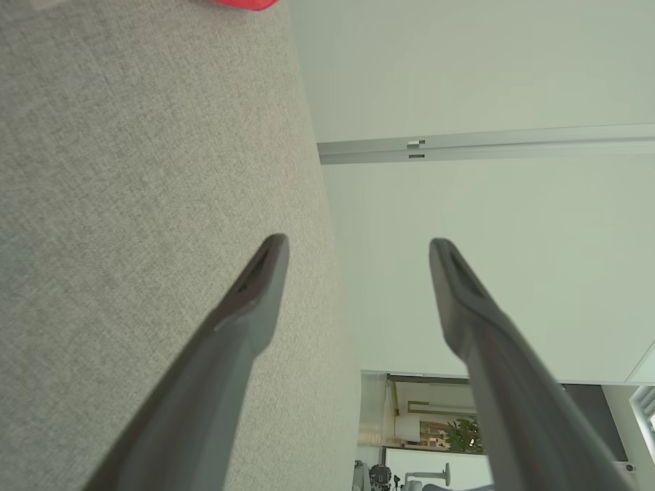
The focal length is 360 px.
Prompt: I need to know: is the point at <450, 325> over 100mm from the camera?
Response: No

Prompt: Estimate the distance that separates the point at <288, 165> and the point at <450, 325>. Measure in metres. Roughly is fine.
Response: Around 0.22m

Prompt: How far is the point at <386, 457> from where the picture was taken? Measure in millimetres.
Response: Around 3432mm

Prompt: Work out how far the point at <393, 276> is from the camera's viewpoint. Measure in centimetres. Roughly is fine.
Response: Around 101cm

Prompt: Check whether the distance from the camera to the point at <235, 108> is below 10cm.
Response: No

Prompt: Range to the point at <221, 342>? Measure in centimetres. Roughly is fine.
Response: Around 7cm

